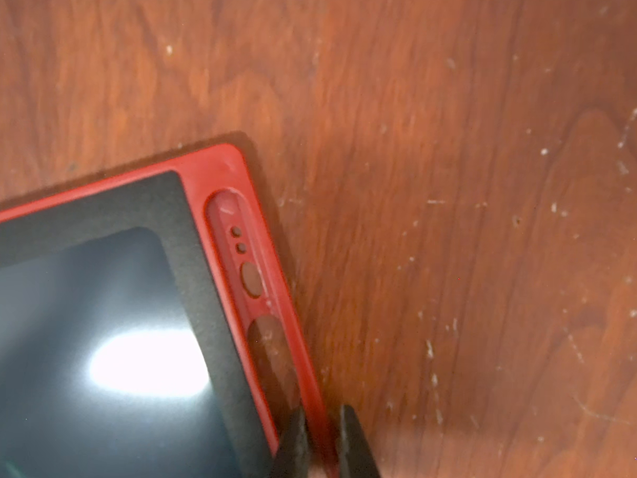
**Question:** From point column 167, row 226, how far is point column 68, row 40, in centimeters? Round it. Leave out the unit.
**Answer:** 4

**Question:** I'd like the distance from the camera to point column 167, row 226. Give it in centimeters. Round it. Leave out the unit.
**Answer:** 8

**Question:** Would you say point column 127, row 416 sits under 4 cm away from the camera? Reply YES or NO.
**Answer:** NO

**Question:** Distance from camera to point column 393, row 12: does it exceed 5.4 cm? Reply YES or NO.
**Answer:** YES

**Question:** Guess how far point column 519, row 27 is from the lens. Give it in centimeters. Round it. Leave out the unit.
**Answer:** 8

